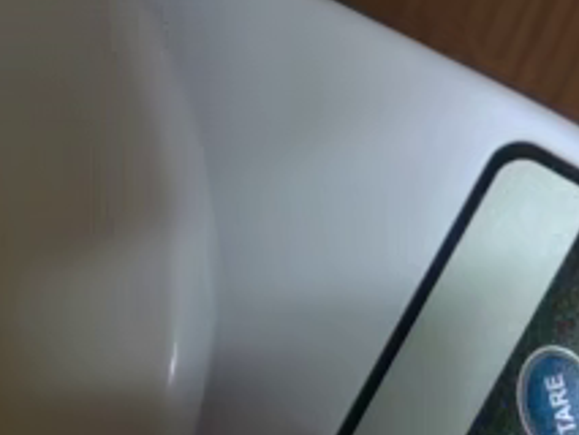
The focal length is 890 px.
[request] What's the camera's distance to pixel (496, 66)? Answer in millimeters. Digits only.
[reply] 141
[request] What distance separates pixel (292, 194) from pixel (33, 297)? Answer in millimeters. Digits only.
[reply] 36
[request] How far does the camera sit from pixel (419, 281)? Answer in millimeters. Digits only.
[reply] 118
